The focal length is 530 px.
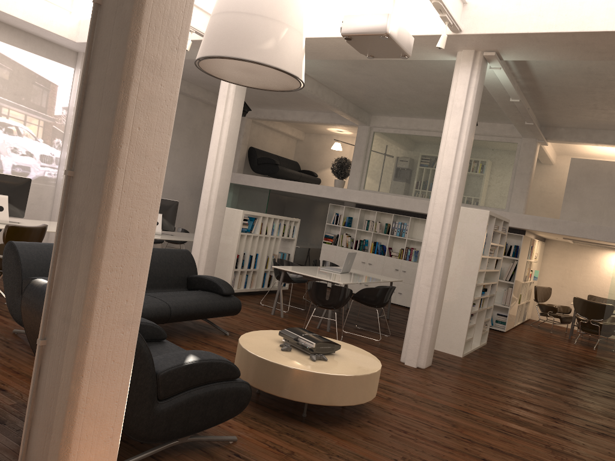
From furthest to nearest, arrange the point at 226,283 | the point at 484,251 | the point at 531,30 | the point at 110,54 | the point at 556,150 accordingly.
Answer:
1. the point at 556,150
2. the point at 484,251
3. the point at 226,283
4. the point at 531,30
5. the point at 110,54

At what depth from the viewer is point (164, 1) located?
2892 mm

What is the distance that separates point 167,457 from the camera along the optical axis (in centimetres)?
417

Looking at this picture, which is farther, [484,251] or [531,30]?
[484,251]

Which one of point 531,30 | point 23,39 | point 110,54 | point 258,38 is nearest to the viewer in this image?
point 110,54

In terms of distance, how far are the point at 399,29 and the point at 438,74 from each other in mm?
5610

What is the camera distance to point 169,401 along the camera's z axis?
398cm

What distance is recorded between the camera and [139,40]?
2797mm

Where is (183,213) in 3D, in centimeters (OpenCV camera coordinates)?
(-400, -53, 1719)

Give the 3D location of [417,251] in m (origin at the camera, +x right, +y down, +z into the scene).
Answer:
(3.02, 0.59, 14.67)

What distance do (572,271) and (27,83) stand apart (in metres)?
16.0

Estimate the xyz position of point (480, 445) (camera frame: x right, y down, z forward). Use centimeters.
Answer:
(181, 225, 558)

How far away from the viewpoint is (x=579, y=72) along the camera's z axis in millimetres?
9300

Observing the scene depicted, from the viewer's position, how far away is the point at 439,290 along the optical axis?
831cm

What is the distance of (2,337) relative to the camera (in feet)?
20.7

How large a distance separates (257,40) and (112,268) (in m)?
3.93

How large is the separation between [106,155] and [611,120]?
12276 millimetres

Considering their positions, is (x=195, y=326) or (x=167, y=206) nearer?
(x=195, y=326)

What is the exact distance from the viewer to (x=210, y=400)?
424cm

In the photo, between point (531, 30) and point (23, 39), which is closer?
point (531, 30)

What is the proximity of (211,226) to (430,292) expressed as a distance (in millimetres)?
4672

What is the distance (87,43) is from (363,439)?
165 inches

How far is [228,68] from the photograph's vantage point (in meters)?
6.46
